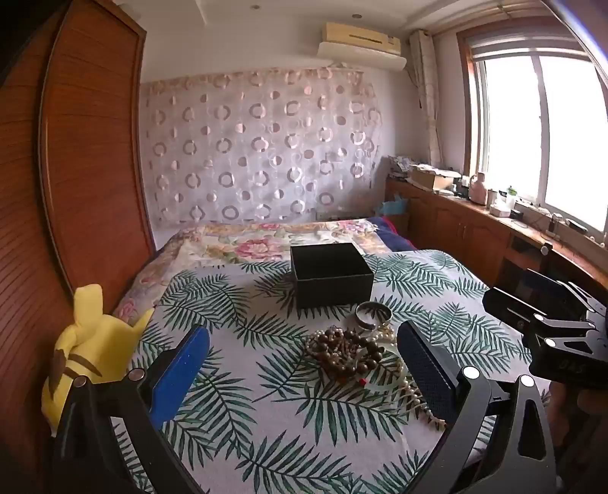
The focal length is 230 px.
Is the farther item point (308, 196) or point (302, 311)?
point (308, 196)

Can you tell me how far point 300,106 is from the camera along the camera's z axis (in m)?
1.81

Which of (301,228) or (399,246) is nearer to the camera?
(399,246)

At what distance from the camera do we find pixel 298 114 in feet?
6.05

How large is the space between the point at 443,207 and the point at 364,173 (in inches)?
36.32

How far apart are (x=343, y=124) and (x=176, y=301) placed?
2.14m

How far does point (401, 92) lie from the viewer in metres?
1.86

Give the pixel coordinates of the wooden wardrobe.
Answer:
(84, 160)

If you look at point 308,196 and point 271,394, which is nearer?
point 271,394

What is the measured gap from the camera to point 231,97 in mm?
1660

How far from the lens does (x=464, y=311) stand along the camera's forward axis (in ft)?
1.14

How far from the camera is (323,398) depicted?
0.23 metres

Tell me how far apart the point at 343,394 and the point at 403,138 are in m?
2.56

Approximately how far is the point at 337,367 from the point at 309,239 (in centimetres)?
113.3

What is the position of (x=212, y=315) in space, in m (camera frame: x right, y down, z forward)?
(-0.152, 0.095, 0.362)

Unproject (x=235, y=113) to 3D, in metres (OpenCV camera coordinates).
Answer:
(-0.612, -1.302, 1.738)

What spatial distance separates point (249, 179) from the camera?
2036 mm

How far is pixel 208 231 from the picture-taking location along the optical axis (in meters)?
1.40
